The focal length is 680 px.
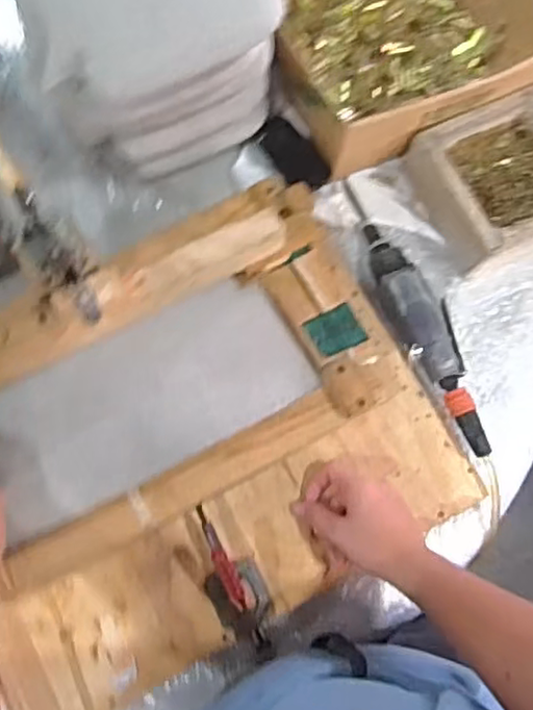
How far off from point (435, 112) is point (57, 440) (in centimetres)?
54.2

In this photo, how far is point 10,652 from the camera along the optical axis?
0.683m

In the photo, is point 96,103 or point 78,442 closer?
point 96,103

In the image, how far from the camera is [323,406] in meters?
0.719

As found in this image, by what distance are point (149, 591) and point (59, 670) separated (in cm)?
12.0

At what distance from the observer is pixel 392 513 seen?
0.667m

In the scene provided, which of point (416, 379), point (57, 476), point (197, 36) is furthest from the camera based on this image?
point (416, 379)

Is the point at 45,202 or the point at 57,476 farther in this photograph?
the point at 45,202

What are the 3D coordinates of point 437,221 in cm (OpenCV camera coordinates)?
(19.9, -15.6, 82.0)

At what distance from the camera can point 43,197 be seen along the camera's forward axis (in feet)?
2.714

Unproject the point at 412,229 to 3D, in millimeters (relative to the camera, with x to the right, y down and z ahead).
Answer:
(172, -148, 824)

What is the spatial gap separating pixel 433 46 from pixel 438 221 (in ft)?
0.779

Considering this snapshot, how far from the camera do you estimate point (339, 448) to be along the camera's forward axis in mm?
758

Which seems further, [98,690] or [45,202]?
[45,202]

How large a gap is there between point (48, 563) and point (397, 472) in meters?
0.379

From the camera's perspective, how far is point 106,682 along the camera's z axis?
0.682 m

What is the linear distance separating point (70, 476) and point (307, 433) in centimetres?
24.8

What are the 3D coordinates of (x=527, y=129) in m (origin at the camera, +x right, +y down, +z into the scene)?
(0.307, -0.267, 0.838)

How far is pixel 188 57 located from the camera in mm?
585

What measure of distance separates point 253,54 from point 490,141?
33.5 centimetres

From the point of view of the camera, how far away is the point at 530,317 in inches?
32.07

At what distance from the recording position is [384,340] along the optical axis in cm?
78.1

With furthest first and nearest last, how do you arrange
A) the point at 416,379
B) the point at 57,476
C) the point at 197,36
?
the point at 416,379, the point at 57,476, the point at 197,36
